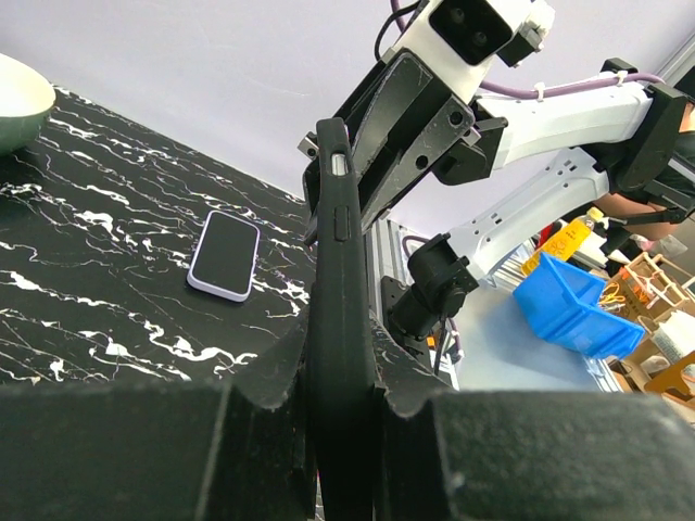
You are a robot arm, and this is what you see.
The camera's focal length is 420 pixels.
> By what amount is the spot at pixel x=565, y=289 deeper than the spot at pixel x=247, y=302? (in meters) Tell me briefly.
Around 0.275 m, I think.
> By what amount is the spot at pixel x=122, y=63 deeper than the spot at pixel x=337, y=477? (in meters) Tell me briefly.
Around 0.614 m, I think.
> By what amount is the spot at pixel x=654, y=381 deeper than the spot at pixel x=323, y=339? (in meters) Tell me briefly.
Around 2.188 m, I think.
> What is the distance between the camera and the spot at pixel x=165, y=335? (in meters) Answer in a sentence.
That's 0.430 m.
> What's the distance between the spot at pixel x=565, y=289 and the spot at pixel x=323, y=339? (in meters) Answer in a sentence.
It comes to 0.824 m.
